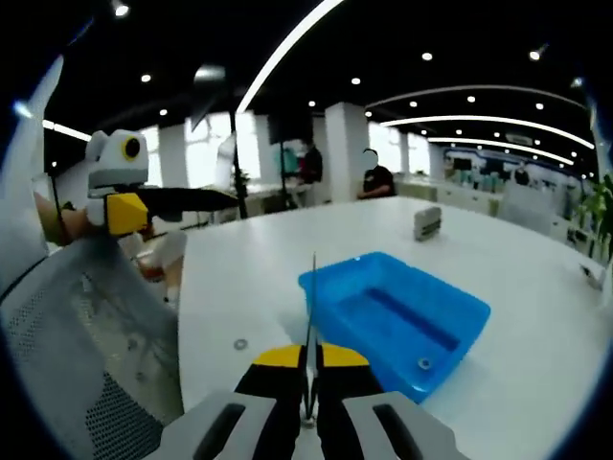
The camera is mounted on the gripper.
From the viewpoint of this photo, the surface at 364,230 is 53.9 cm away.
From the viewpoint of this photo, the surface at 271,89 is 298.5 cm away.
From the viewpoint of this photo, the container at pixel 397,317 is 20.9 cm away.
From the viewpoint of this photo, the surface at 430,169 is 544.0 cm away.
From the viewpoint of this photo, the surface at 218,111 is 327.6 cm away.
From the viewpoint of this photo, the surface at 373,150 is 221.7 cm away.
